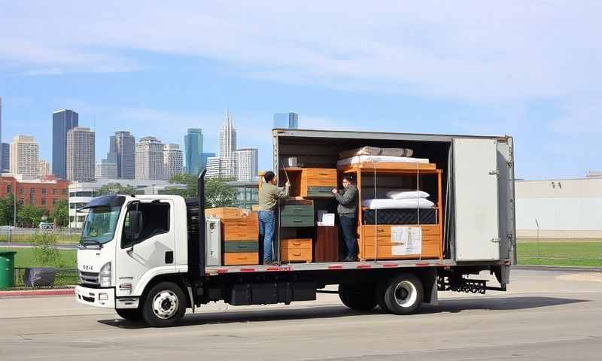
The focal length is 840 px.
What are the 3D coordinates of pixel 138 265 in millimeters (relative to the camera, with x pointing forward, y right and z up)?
(15688, -3043, -1581)

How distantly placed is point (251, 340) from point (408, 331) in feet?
9.92

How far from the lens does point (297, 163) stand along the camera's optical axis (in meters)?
18.0

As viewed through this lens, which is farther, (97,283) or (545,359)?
(97,283)

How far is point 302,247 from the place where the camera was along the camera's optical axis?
17.1m

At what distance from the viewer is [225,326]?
1614 cm

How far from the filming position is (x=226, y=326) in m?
16.1

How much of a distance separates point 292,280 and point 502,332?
4.53 metres

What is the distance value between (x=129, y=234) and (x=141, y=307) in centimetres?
142

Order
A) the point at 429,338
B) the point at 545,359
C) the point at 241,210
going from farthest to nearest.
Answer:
the point at 241,210, the point at 429,338, the point at 545,359

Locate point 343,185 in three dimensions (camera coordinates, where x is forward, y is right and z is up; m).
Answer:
(17.78, 0.90, -0.10)

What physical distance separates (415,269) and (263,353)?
705 centimetres

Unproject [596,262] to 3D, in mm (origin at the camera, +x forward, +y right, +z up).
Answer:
(42500, 14946, -4131)

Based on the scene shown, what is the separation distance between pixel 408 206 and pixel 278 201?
3.07 meters

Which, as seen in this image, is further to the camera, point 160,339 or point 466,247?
point 466,247

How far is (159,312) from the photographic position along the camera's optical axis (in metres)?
15.8

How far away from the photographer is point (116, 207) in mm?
15867

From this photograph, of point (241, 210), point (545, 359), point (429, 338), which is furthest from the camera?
point (241, 210)

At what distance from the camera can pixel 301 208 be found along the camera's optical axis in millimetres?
17000

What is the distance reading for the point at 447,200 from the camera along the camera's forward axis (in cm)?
1873

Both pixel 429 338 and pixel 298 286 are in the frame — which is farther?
pixel 298 286

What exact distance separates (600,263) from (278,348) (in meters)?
32.4

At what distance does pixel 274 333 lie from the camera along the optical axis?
1468cm
